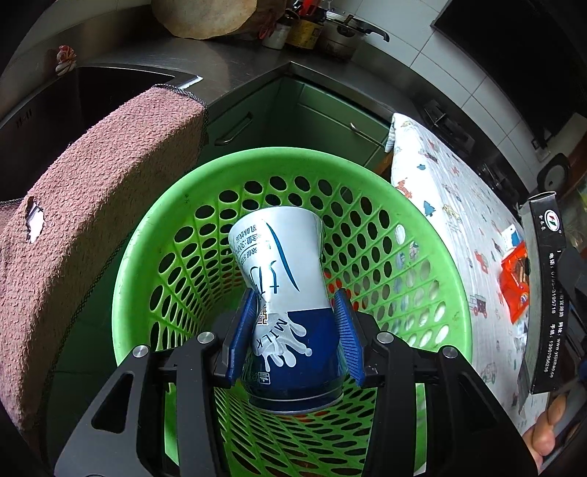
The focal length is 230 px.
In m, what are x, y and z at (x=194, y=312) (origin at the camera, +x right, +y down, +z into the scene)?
(-0.106, 0.078, 0.209)

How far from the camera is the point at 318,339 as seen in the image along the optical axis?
0.093 m

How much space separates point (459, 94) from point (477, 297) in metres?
1.058

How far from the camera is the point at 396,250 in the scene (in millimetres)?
223

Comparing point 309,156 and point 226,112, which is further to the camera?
point 226,112

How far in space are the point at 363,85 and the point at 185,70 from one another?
1.576ft

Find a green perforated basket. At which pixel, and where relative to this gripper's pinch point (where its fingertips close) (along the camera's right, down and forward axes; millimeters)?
[293,161], offset (-2, -97, 48)

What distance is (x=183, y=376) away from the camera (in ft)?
0.181

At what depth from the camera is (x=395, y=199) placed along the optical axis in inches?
7.96

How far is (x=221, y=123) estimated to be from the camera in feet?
1.001

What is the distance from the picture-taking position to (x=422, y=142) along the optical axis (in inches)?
14.79

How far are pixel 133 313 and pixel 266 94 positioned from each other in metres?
0.490

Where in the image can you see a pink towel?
[91, 202]

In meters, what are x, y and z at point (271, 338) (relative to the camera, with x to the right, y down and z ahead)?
(-0.011, 0.044, 0.092)

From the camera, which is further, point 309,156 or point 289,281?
point 309,156

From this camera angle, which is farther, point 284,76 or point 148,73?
point 284,76

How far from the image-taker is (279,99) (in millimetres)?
527

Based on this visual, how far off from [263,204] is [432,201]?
23.4 centimetres

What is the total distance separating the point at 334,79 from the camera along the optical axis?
1.494 ft
